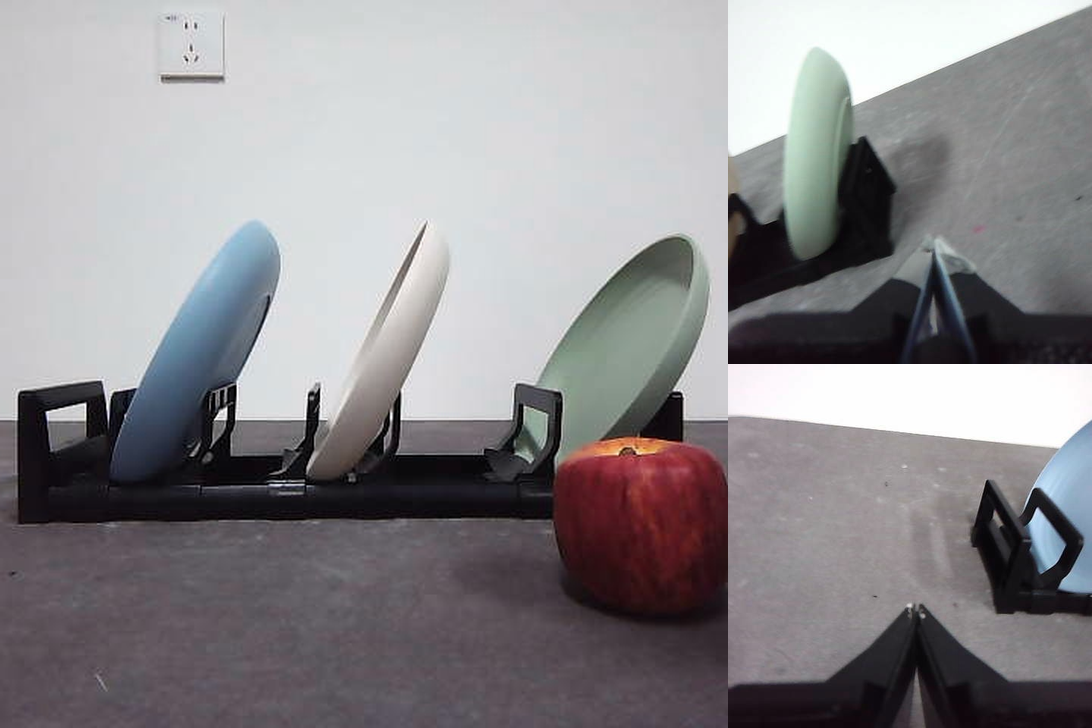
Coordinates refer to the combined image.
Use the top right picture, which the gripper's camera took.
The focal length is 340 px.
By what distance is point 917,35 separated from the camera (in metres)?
0.678

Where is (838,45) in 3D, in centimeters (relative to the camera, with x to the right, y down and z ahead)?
(-14.2, -27.2, 69.6)

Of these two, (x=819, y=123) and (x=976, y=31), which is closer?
(x=819, y=123)

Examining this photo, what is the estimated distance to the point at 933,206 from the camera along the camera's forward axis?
35.9cm

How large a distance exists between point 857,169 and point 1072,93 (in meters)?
0.282

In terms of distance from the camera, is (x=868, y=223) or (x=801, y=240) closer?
(x=801, y=240)

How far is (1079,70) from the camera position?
1.463 feet

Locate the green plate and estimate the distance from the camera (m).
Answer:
(814, 152), 0.252 m

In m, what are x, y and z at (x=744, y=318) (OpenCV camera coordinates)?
(-0.164, 0.135, 0.353)

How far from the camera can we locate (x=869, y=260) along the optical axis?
0.334 meters

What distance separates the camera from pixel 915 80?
0.731 metres

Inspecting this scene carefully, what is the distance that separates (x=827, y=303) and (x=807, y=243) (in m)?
0.068

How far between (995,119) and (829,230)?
26.4 cm

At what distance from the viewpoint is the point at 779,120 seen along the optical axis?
0.793 m

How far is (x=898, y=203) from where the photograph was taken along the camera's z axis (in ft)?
1.294

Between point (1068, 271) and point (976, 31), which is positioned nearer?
point (1068, 271)

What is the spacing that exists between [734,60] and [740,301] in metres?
0.542

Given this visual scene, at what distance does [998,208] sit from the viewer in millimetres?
312
